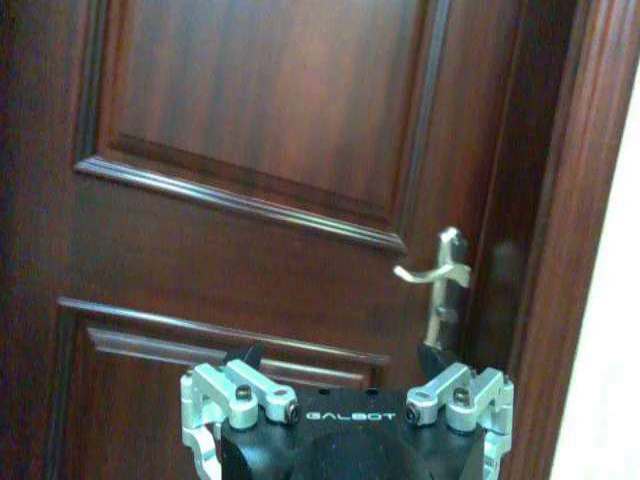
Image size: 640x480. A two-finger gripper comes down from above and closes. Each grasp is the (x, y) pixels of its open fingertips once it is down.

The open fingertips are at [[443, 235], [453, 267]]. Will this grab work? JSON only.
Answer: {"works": false, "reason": "finger_hits_object"}

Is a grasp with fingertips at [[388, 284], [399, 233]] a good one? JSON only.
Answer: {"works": false, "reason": "off_balance"}

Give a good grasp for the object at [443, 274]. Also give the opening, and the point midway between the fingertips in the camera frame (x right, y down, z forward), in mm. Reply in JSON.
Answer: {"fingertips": [[421, 286], [424, 256]], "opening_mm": 33, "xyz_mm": [140, 30, 476]}

